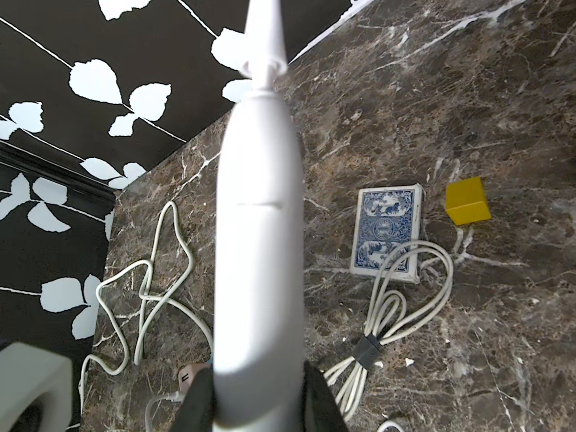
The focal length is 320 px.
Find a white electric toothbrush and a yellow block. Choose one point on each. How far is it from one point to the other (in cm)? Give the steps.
White electric toothbrush: at (258, 358), depth: about 6.9 cm
Yellow block: at (466, 201), depth: about 28.4 cm
Gap in the image plane: about 18.7 cm
Depth gap = 28.4 - 6.9 = 21.5 cm
Straight-line distance = sqrt(gap in the image plane^2 + depth gap^2) = sqrt(18.7^2 + 21.5^2) = 28.5 cm
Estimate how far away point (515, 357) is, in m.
0.252
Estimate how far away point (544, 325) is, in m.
0.248
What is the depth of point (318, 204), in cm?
42.4
